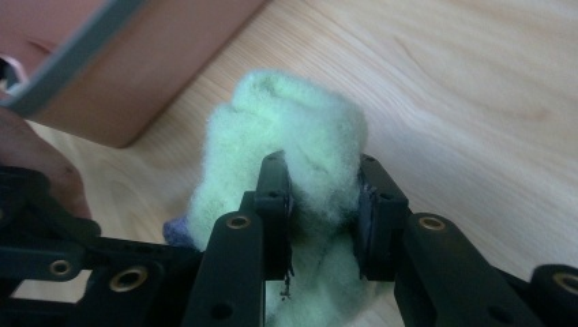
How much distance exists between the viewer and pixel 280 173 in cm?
8.6

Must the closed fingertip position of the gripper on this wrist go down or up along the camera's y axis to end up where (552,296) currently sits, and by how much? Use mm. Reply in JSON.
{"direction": "down", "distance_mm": 18}

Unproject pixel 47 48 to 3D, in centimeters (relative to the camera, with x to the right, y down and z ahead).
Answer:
(-25.1, -12.0, 30.6)

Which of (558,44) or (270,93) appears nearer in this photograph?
(270,93)

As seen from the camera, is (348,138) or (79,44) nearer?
(348,138)

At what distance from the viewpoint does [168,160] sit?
0.773 ft

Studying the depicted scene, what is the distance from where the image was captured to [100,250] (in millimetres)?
78

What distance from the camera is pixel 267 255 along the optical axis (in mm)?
77

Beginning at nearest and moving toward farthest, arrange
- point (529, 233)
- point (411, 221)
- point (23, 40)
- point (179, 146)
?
point (411, 221), point (529, 233), point (179, 146), point (23, 40)

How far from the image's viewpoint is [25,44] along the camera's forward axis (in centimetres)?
28.8

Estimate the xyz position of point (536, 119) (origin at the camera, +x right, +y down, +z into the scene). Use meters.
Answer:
(0.130, -0.023, 0.154)

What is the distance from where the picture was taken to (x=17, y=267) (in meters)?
0.068

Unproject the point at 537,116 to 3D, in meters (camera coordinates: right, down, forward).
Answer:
(0.131, -0.025, 0.154)

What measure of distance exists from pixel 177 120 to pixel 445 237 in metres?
0.226

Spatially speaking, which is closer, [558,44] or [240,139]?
[240,139]

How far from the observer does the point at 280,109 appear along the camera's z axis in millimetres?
93

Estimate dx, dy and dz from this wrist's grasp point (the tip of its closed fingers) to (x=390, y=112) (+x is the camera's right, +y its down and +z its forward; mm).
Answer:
(54, -38, 71)

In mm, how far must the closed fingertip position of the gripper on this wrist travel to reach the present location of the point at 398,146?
86

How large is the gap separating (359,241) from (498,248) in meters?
0.101

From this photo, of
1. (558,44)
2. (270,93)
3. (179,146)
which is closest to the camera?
(270,93)

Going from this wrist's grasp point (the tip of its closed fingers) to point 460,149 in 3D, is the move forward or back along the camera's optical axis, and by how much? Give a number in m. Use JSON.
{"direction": "forward", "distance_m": 0.050}

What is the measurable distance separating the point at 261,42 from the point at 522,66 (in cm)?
17.8

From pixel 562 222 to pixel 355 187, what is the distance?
11.9 centimetres

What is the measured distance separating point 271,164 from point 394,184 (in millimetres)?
36

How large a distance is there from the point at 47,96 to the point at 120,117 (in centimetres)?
5.1

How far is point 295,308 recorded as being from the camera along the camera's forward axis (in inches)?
3.55

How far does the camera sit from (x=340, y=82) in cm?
20.3
